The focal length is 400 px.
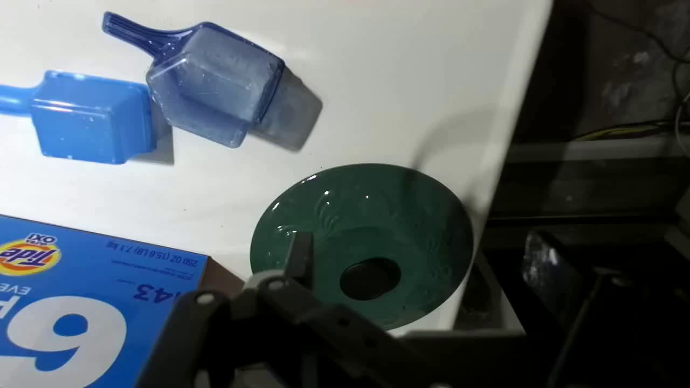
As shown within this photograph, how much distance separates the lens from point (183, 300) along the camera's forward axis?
107 mm

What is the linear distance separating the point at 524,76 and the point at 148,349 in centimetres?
38.1

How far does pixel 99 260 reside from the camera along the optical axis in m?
0.367

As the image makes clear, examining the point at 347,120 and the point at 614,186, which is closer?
the point at 347,120

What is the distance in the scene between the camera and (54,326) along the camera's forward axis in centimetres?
30.2

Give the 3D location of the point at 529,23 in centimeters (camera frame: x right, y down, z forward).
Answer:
(14.5, -13.9, 31.6)

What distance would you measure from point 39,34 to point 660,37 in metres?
1.592

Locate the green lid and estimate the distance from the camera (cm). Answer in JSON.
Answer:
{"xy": [371, 226], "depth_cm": 39.5}

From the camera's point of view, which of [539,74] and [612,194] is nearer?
[539,74]

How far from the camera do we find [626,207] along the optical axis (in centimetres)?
153.8

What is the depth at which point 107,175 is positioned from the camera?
364 millimetres

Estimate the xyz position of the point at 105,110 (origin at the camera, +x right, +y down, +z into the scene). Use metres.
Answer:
(-0.177, -0.063, 0.288)

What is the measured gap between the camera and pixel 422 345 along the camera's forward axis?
9.1 centimetres

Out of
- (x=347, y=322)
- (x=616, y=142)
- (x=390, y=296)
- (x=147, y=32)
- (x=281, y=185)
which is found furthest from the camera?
(x=616, y=142)

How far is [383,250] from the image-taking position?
40.7 centimetres

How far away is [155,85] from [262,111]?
0.250 feet

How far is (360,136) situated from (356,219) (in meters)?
0.084

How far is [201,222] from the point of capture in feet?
1.312
